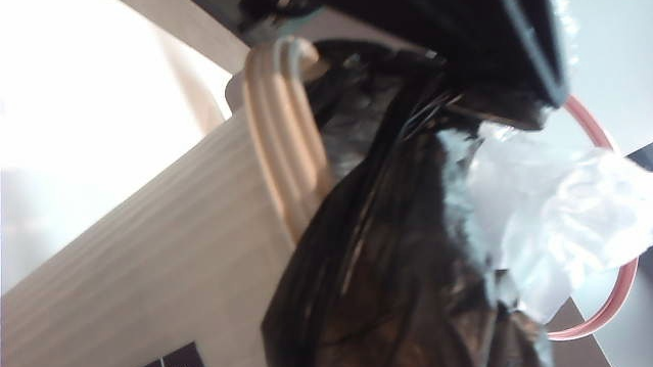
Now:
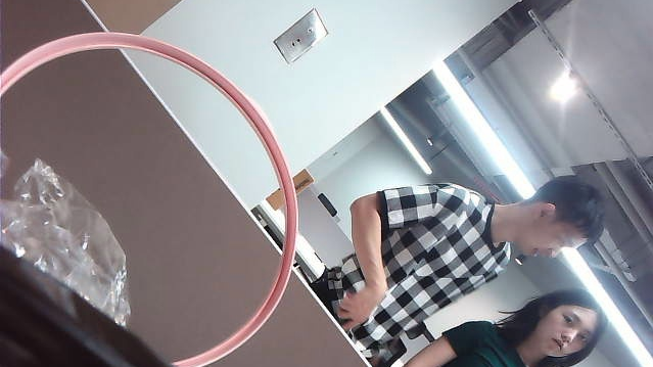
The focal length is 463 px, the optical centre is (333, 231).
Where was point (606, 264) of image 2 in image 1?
out of view
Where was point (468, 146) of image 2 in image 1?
out of view
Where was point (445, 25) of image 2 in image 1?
out of view
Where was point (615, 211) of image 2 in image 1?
out of view
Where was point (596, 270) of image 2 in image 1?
out of view
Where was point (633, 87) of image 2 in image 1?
out of view
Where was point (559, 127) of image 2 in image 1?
out of view
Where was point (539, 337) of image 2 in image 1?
out of view
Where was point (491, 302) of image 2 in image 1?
out of view
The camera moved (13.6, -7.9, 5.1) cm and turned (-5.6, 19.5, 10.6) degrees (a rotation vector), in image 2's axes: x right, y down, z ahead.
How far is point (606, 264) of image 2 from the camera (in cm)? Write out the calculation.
Same point in image 1: out of view, so can't triangulate
Depth: about 423.4 cm
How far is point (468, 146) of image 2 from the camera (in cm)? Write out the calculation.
Same point in image 1: out of view, so can't triangulate
Depth: about 526.7 cm
